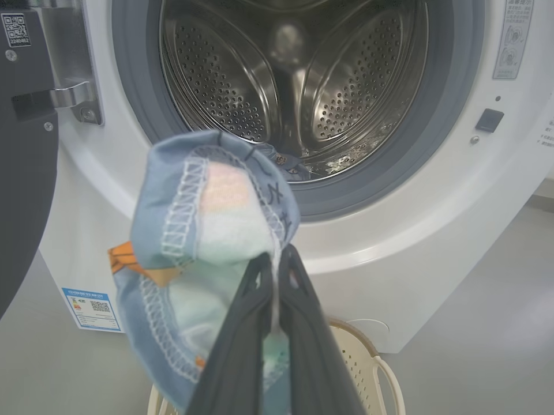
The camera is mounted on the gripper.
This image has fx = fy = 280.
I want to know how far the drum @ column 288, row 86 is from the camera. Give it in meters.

Its depth is about 0.603 m.

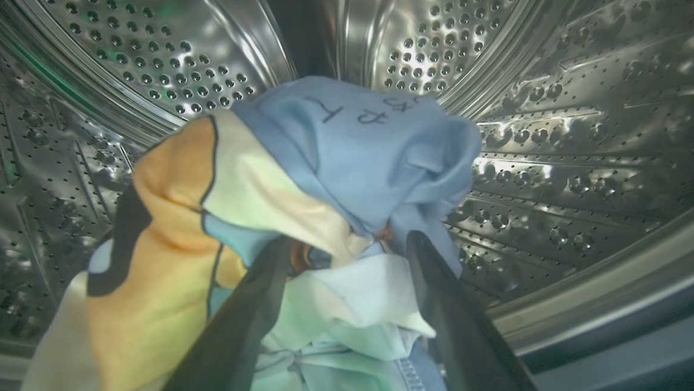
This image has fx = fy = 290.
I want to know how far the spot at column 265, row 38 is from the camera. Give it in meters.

Its depth is about 0.274 m.

